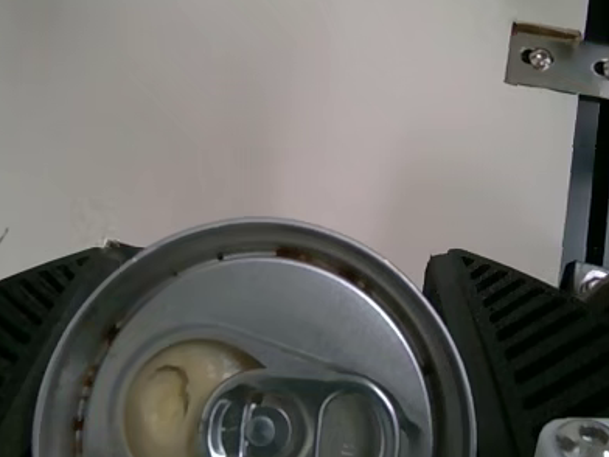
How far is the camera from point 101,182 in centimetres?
31.6

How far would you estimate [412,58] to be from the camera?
1.063 ft

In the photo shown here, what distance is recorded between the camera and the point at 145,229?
0.307 m

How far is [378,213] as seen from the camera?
302mm

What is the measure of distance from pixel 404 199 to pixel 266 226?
21.5cm

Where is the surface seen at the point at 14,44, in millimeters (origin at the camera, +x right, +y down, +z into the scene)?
(-163, -104, 341)

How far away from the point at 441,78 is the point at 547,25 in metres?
0.068

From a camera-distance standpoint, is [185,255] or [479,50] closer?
[185,255]

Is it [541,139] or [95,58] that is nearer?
[541,139]

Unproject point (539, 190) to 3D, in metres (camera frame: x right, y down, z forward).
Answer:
(0.118, -0.019, 0.301)

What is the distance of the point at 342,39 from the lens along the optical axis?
32.9cm

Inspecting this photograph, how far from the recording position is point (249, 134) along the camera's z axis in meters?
0.318

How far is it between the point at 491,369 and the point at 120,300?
0.057m

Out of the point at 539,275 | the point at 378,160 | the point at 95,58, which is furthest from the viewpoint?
the point at 95,58

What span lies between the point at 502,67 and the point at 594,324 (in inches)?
10.04

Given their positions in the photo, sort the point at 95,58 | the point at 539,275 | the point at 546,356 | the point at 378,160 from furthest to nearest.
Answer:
1. the point at 95,58
2. the point at 378,160
3. the point at 539,275
4. the point at 546,356

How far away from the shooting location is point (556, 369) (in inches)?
3.42

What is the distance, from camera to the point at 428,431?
3.34 inches

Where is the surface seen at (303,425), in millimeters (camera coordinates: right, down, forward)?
(0, 28, 86)

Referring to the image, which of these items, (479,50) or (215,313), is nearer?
(215,313)

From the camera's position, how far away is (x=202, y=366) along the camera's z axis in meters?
0.089

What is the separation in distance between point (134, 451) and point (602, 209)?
11.05 inches

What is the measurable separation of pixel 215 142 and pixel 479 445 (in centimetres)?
25.9
